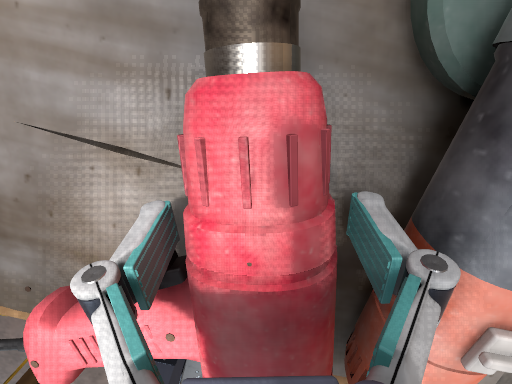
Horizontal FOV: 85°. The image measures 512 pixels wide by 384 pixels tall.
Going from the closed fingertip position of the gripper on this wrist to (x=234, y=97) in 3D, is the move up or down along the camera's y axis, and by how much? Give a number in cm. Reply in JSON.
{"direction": "up", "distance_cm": 4.4}

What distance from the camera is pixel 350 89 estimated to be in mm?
142

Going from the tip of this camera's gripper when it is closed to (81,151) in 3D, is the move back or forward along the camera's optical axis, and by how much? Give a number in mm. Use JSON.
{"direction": "forward", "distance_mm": 20}

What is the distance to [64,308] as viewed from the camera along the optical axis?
0.158 m

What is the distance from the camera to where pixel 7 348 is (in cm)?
17.7

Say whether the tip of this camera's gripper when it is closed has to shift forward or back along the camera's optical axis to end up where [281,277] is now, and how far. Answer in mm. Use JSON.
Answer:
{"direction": "back", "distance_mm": 36}

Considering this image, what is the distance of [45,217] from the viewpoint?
169 mm

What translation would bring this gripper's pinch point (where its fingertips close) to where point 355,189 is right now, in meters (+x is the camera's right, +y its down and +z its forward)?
(0.054, -0.016, 0.022)

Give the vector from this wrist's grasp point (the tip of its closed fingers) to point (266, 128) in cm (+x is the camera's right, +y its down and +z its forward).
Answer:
(0.1, -3.4, -4.9)

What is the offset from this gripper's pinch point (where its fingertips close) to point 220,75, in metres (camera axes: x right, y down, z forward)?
(-0.014, -0.052, -0.045)

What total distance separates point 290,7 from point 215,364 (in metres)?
0.139

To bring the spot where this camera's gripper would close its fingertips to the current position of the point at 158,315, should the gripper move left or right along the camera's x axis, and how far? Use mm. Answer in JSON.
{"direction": "left", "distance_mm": 49}

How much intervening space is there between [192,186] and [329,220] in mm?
52

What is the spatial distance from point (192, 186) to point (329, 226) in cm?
5.3

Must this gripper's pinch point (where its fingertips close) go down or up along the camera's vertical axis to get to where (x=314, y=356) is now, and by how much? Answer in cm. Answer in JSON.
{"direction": "down", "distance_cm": 5.2}

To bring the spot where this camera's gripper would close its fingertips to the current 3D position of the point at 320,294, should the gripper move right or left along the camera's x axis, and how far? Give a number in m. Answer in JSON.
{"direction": "right", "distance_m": 0.022}

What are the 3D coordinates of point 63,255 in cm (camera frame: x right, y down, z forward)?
(-12.3, 4.0, 17.7)

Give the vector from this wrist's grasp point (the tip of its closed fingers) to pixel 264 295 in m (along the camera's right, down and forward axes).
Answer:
(0.001, 0.023, -0.037)

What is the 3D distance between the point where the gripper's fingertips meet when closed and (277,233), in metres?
0.043

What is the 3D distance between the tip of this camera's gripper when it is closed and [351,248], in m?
0.068
